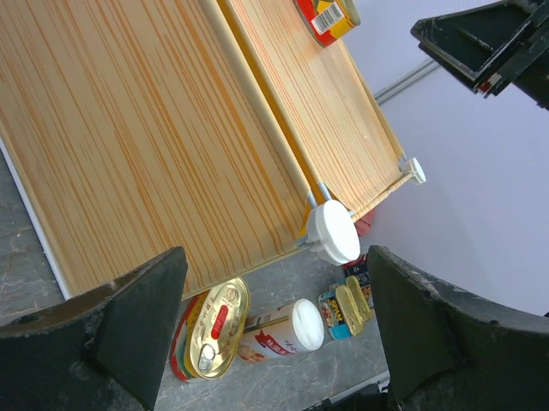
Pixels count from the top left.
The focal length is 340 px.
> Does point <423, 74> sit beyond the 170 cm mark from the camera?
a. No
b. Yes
a
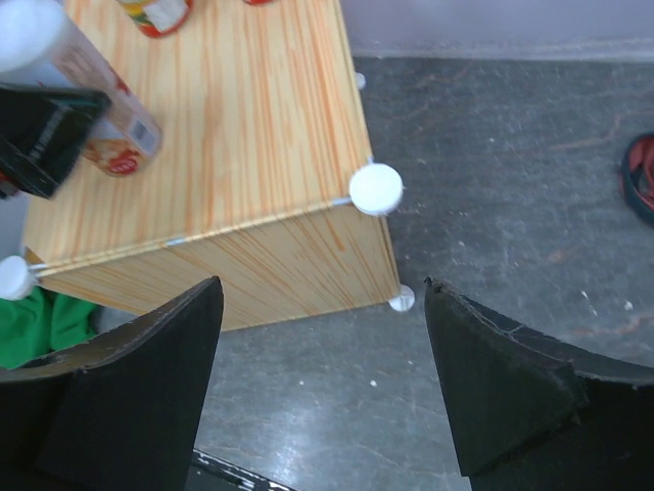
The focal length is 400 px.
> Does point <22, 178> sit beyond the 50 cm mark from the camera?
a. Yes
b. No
b
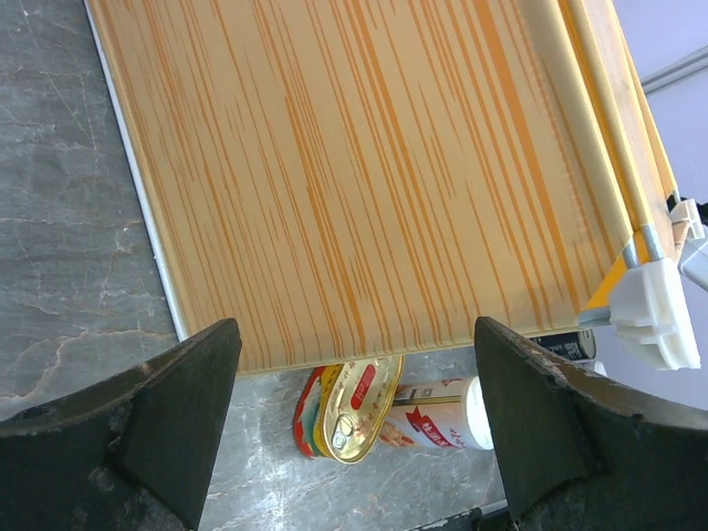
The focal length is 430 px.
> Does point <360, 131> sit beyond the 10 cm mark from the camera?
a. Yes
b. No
a
